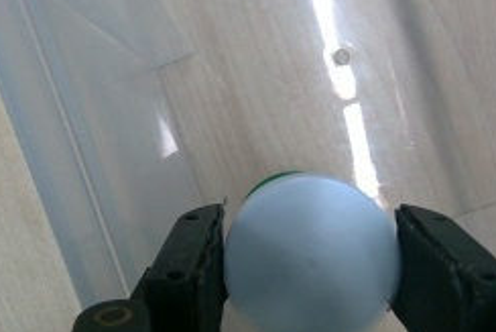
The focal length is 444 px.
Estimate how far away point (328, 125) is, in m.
0.170
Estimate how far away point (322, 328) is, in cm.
8.8
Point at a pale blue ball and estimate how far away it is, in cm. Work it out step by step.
Location: (312, 273)
Opposite edges: (226, 260), (399, 260)
Span in the image = 399 - 226 = 173 px
Actual span ~ 3.6 cm
Depth = focal length * actual span / span in the image = 444 * 3.6 / 173 = 9.2 cm
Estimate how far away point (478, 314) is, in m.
0.070
